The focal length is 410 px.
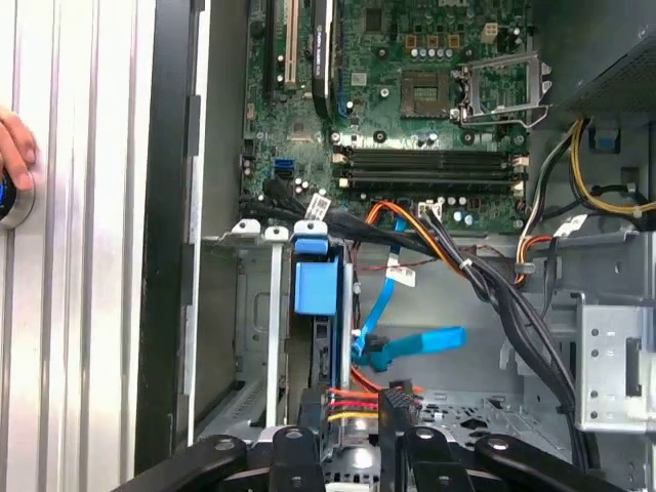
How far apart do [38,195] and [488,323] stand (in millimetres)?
442

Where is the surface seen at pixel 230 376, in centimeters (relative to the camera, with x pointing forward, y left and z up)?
(34.1, 8.0, -10.6)

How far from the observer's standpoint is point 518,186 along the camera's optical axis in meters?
0.324

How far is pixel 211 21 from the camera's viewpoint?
0.827 feet

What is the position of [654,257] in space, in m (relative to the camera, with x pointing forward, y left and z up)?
(0.198, -0.162, -0.003)

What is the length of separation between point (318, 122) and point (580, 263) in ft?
0.759

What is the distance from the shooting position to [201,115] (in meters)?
0.207

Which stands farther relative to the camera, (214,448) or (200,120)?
(200,120)

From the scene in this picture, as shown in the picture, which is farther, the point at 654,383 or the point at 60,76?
the point at 60,76

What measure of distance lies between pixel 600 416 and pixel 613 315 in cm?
5.0

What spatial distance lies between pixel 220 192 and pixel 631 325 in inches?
10.32

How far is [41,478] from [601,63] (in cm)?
57.1

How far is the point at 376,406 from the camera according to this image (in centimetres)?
21.1

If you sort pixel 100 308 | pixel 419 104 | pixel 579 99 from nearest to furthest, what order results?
1. pixel 579 99
2. pixel 419 104
3. pixel 100 308

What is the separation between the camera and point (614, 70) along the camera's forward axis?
0.249 m

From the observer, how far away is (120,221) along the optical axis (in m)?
0.386

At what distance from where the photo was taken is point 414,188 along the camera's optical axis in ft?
1.101

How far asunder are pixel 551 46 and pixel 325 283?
27.6 cm

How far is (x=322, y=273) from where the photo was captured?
211 mm

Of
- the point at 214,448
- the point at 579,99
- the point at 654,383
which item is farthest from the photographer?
the point at 579,99

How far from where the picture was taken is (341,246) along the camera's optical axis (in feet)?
0.723

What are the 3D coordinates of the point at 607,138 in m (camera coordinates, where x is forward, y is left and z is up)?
(0.349, -0.245, 0.097)
